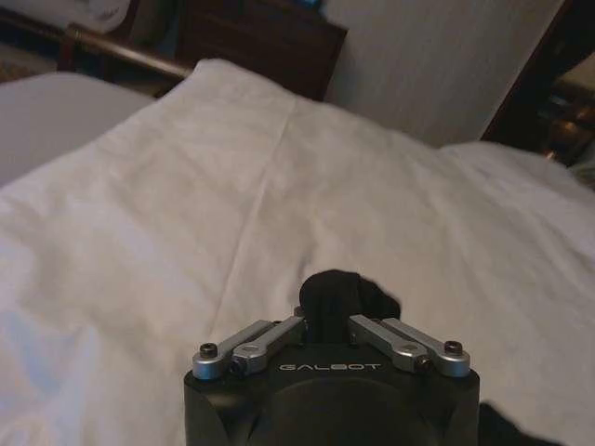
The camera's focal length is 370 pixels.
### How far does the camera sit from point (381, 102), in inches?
128.1

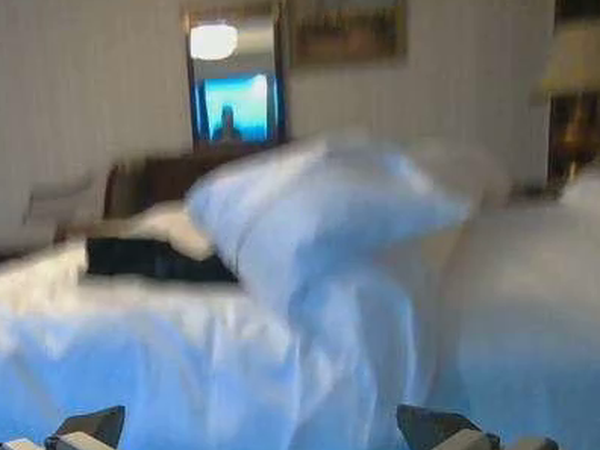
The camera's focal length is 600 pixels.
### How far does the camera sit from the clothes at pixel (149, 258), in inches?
49.4

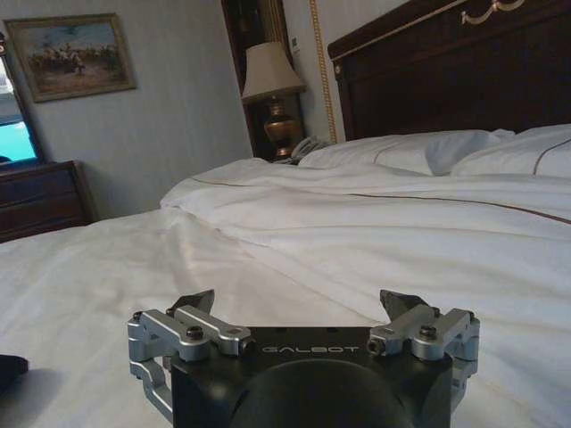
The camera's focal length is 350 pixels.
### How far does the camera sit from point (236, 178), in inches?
49.0

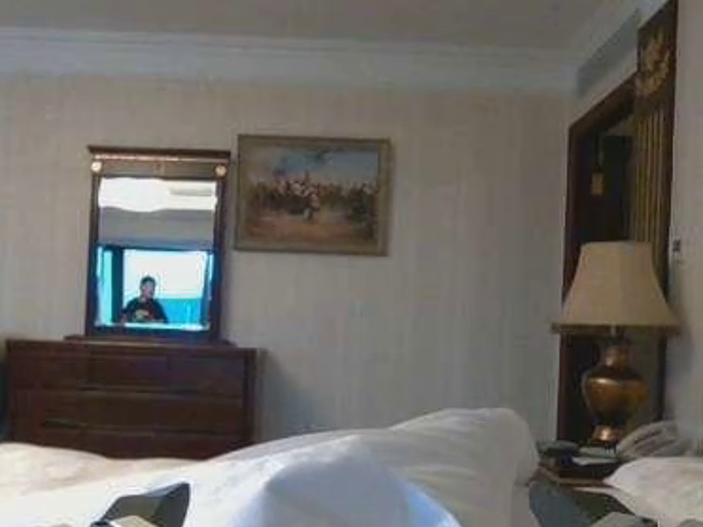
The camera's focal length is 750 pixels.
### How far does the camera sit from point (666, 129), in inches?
112.0

